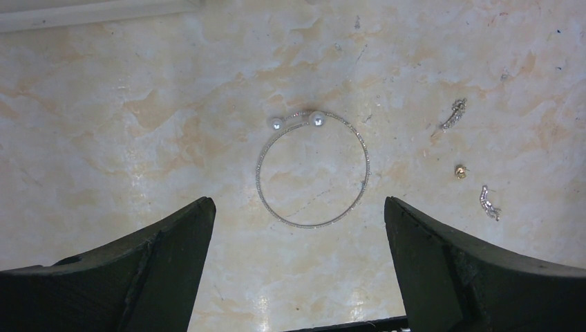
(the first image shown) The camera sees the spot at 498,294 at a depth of 2.5 inches.
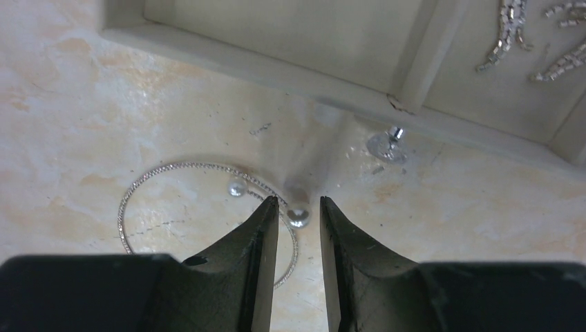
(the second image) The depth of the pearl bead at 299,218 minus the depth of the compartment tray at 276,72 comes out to 2.2 inches.
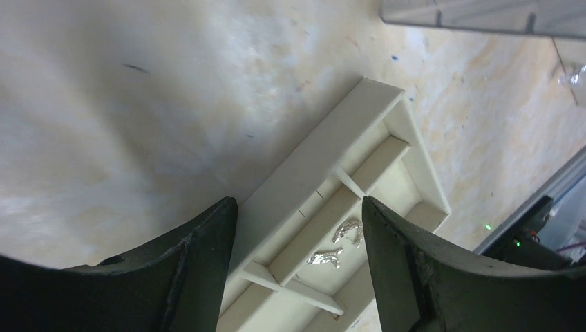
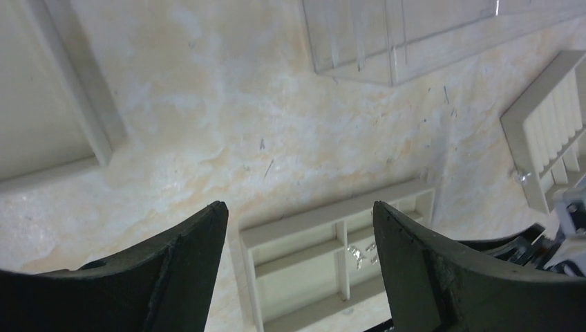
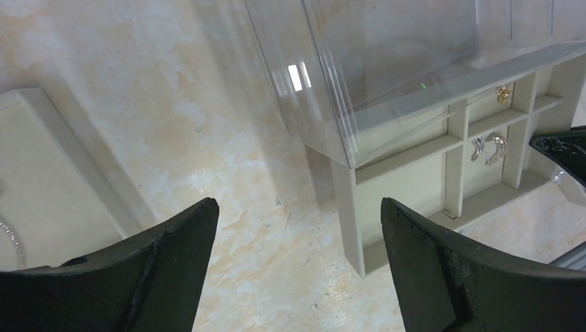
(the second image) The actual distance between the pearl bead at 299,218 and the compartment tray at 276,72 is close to 3.4 inches.
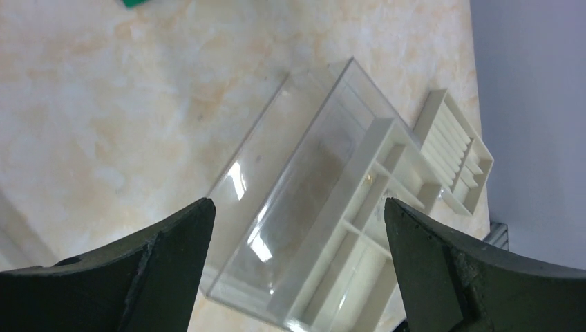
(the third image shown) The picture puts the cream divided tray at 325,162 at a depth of 5.5 inches.
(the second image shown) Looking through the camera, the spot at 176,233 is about 7.0 inches away.
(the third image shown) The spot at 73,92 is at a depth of 3.9 inches.
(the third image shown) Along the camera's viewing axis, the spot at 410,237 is 3.6 inches out.
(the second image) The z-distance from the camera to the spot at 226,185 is 6.3 inches.
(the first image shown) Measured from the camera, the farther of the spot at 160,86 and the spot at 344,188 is the spot at 344,188.
